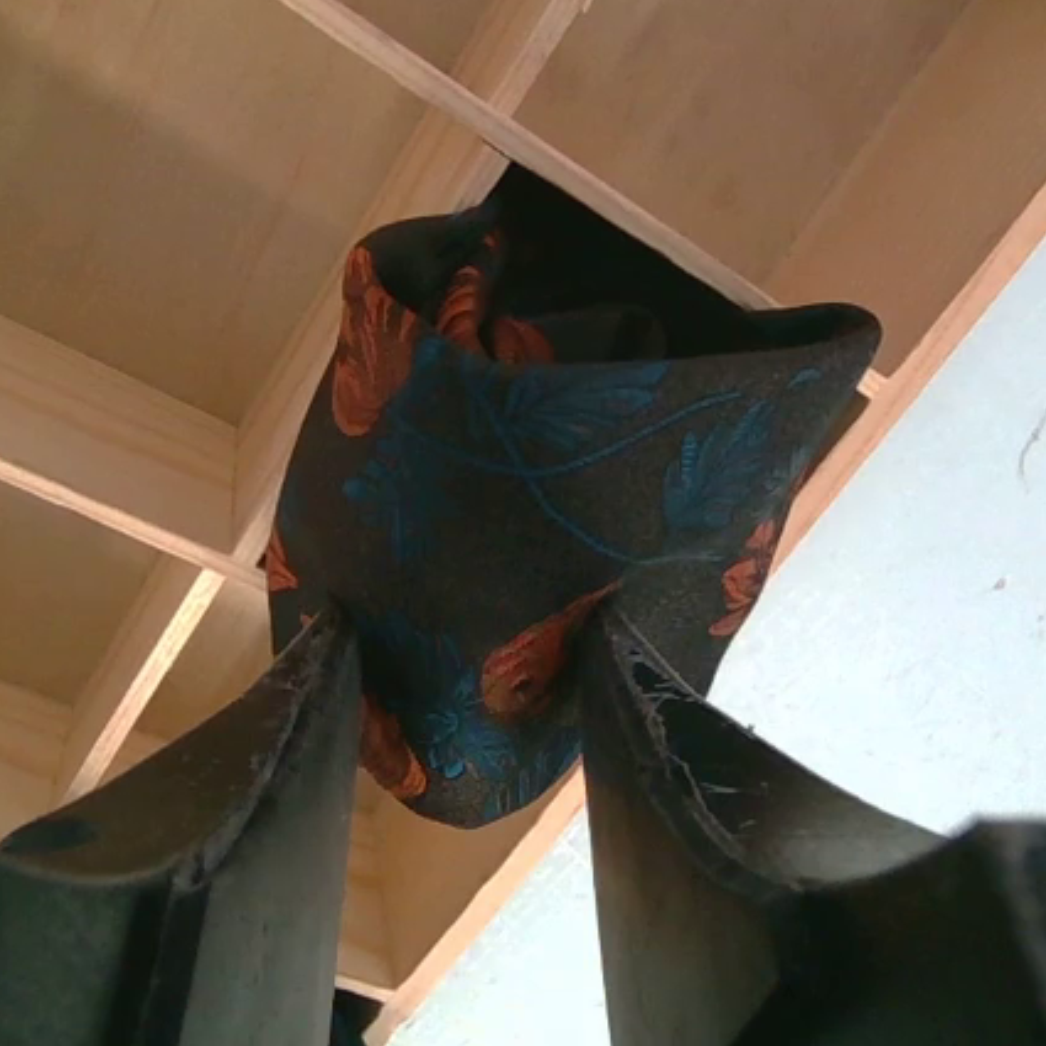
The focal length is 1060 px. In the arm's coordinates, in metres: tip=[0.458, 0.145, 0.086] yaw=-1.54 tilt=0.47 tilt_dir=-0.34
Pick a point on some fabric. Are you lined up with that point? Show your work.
Fabric: at (567, 424)
Where the gripper would land: (475, 625)
Offset right in the picture ≈ 0.007 m
Offset up in the picture ≈ 0.037 m
Picture right, in the arm's axes = (cos(yaw), sin(yaw)) = (cos(-1.54), sin(-1.54)) = (0.031, -1.000)
Picture up, in the arm's axes = (-sin(yaw), cos(yaw)) = (1.000, 0.031)
Move = offset right * picture right + offset up * picture up = 0.007 * (0.031, -1.000) + 0.037 * (1.000, 0.031) = (0.037, -0.006) m
New position = tip + move = (0.458, 0.145) + (0.037, -0.006) = (0.495, 0.139) m
Length of the move = sqrt(0.037^2 + (-0.006)^2) = 0.037 m
Lined up (within 0.02 m)? 0.037 >= 0.02, so no
